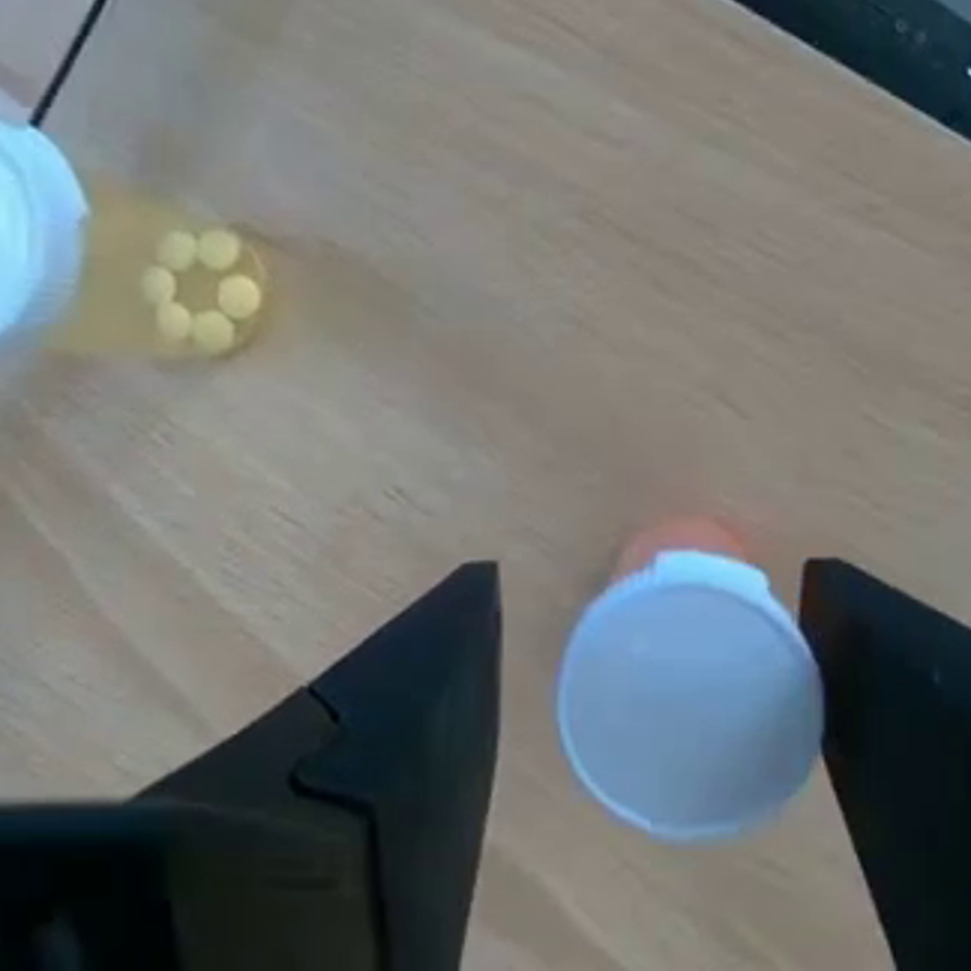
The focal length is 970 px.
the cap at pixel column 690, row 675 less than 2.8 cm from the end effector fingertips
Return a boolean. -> true
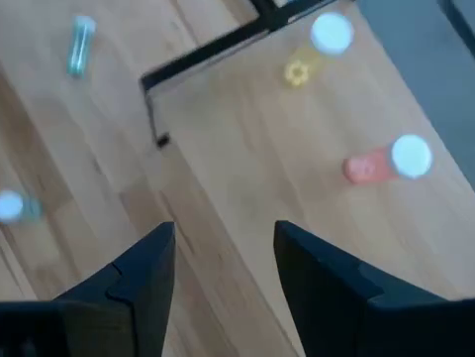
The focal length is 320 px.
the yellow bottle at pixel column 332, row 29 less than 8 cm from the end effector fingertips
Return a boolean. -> false
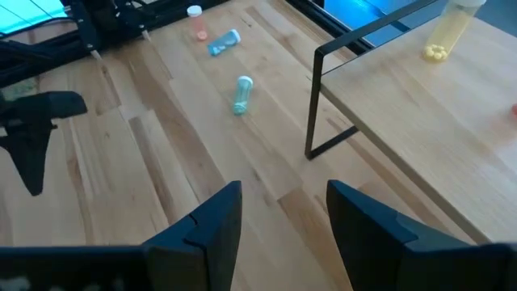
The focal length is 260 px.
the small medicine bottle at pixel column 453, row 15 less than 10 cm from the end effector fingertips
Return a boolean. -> false
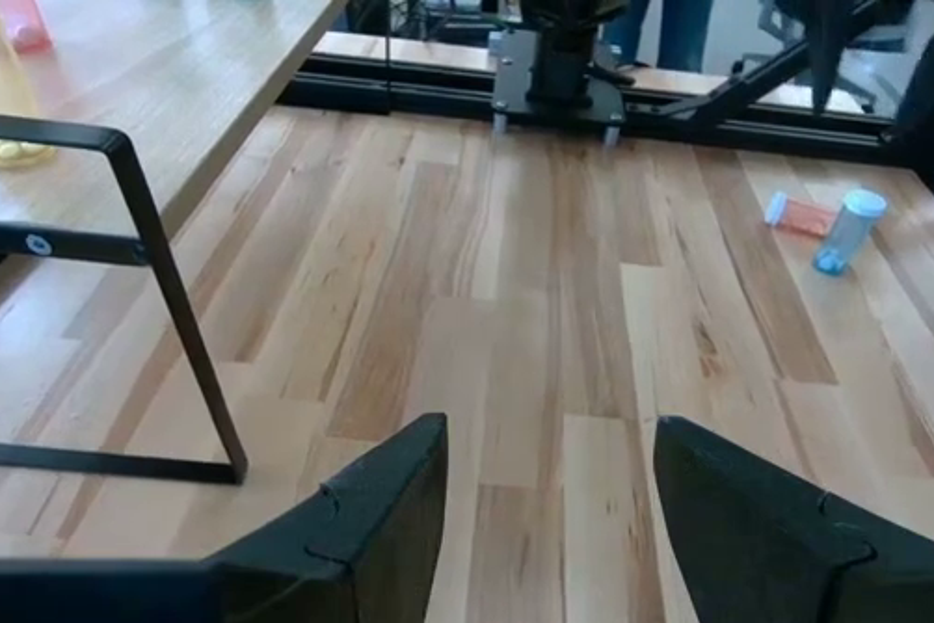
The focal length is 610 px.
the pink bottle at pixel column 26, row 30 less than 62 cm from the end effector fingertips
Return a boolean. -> true
